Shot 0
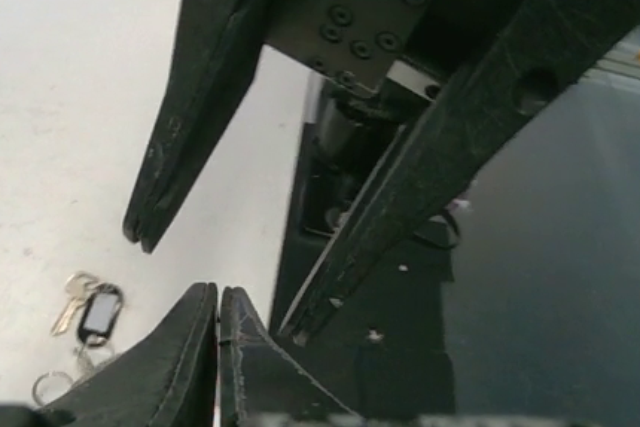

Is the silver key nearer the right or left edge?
left
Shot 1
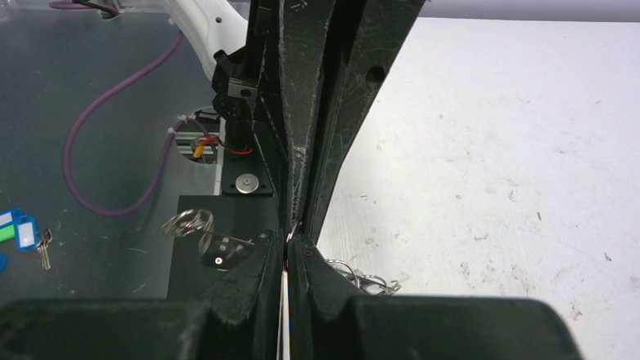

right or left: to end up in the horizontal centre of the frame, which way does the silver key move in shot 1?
right
